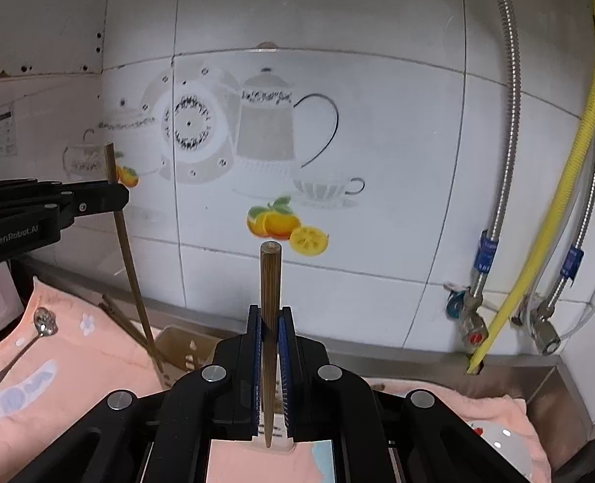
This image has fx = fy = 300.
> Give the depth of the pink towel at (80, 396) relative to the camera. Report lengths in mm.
Around 345 mm.
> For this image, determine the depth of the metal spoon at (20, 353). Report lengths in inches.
Close to 14.7 in.
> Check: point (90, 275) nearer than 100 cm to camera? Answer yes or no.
Yes.
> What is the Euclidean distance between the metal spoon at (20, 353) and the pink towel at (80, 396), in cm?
Roughly 19.6 cm.
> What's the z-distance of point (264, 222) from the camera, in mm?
Roughly 358 mm from the viewpoint.
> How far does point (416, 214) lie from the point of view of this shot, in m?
Its depth is about 0.321 m.
